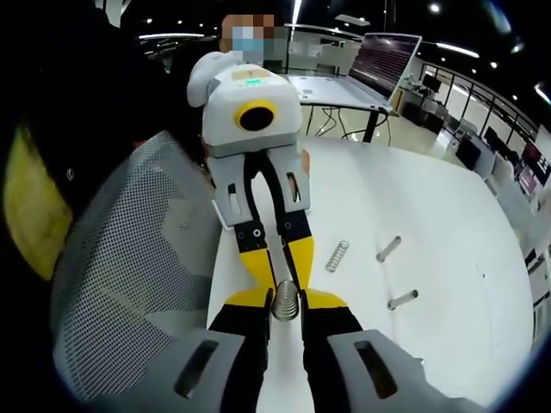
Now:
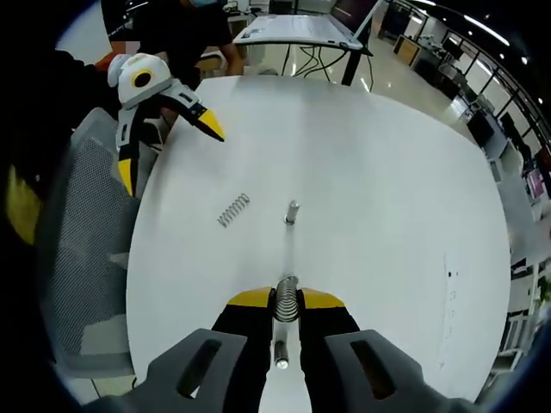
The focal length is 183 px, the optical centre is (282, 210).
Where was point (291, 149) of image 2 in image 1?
[358, 200]
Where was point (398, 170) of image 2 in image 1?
[429, 207]
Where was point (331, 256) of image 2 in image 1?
[410, 277]
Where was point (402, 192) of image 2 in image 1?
[436, 222]
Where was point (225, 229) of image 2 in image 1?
[329, 270]
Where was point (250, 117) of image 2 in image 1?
[313, 173]
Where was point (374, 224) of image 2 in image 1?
[428, 248]
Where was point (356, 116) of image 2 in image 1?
[390, 169]
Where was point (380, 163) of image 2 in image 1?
[417, 204]
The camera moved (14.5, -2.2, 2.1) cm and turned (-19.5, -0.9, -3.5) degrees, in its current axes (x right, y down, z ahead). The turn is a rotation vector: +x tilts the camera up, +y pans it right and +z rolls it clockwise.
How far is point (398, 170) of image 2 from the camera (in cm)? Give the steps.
In image 1: (429, 207)
Lens distortion: too large to triangulate
Depth ~ 29.6 cm
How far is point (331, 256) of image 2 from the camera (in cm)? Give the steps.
In image 1: (410, 277)
Lens distortion: too large to triangulate
Depth ~ 23.4 cm
